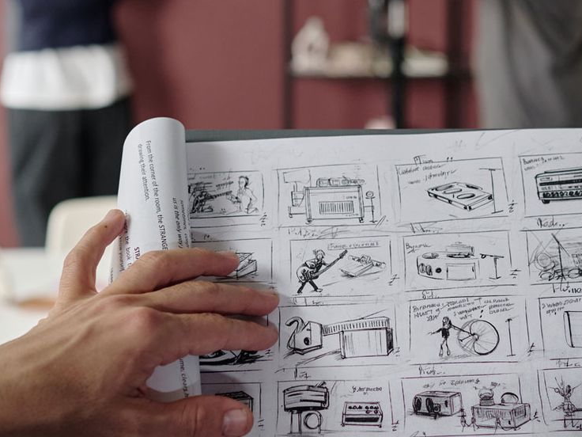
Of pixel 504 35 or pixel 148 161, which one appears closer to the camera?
pixel 148 161

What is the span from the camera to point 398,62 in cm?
315

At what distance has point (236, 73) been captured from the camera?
3945mm

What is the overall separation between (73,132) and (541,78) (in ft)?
4.76

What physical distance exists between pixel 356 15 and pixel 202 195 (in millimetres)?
3041

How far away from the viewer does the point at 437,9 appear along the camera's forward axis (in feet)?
12.4

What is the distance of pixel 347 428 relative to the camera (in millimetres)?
817

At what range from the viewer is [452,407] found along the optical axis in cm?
82

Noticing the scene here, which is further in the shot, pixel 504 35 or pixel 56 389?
pixel 504 35

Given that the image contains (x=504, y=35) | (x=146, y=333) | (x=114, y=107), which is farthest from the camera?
(x=114, y=107)

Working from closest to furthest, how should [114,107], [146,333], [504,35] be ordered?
[146,333] → [504,35] → [114,107]

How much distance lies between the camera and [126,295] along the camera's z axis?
2.71ft

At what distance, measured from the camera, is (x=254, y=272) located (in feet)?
2.83

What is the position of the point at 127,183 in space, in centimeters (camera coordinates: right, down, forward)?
(-13, -3, 87)

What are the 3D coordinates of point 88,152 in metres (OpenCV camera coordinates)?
(-0.65, -0.21, 3.44)

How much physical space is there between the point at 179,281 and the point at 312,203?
0.42 feet

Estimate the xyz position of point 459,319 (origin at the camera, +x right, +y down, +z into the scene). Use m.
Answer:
(0.13, 0.08, 0.85)

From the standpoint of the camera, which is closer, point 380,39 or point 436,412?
point 436,412

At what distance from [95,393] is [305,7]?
3.18 m

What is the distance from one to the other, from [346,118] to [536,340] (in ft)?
10.2

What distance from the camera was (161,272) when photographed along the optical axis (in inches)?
32.9

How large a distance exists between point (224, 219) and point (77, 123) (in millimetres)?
2575

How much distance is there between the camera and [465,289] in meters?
0.86
